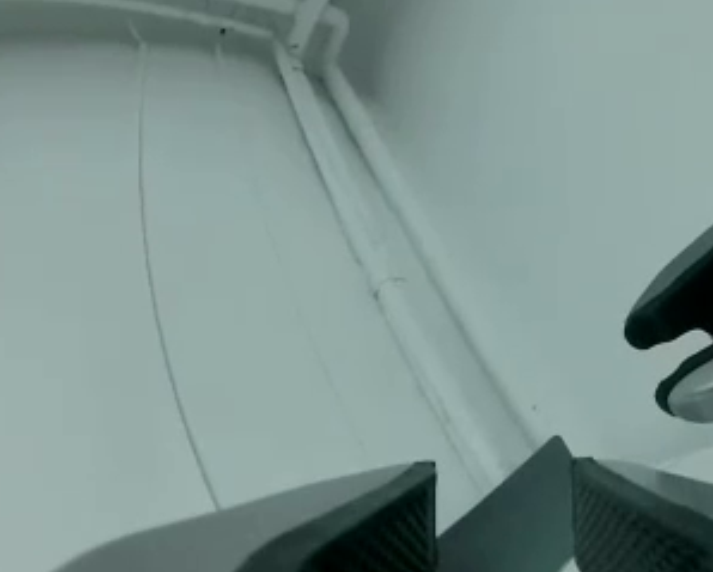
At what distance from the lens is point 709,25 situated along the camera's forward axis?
1.480 feet

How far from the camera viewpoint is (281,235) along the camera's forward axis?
110.4cm

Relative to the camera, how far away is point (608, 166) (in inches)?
27.97

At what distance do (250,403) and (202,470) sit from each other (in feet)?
0.57

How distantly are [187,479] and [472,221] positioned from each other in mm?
964

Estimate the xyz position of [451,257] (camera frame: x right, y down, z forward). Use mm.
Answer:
(295, -93, 1134)

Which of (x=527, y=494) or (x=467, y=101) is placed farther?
(x=467, y=101)

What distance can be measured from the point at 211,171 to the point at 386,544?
1.22 meters

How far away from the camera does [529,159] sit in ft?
2.92

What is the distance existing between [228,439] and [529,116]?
1.09 metres

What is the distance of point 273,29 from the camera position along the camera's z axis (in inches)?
61.89

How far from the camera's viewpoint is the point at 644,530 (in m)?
0.06

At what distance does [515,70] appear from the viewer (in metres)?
0.90

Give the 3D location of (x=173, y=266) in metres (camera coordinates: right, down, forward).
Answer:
(-0.456, -0.045, 0.936)

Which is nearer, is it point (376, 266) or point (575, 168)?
point (575, 168)

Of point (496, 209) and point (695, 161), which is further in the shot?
point (496, 209)

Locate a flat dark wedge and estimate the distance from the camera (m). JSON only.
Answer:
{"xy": [527, 508], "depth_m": 0.621}

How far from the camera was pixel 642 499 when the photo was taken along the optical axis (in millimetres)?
61
